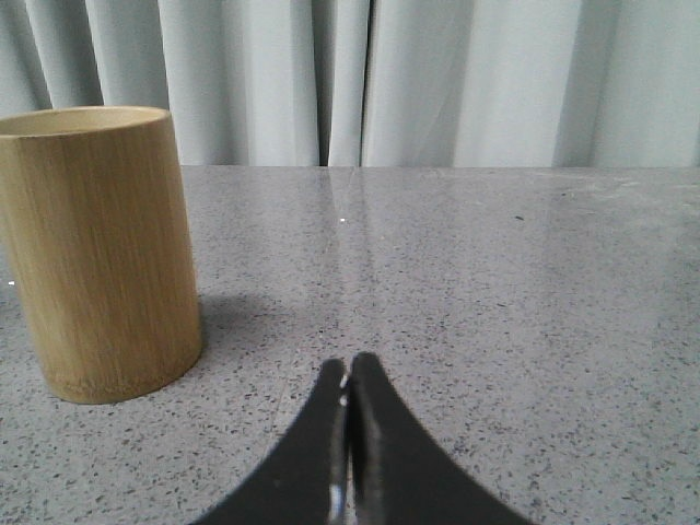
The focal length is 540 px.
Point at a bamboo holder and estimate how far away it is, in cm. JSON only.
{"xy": [95, 234], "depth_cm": 22.7}
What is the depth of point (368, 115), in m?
0.65
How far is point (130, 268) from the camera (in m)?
0.24
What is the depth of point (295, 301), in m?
0.35
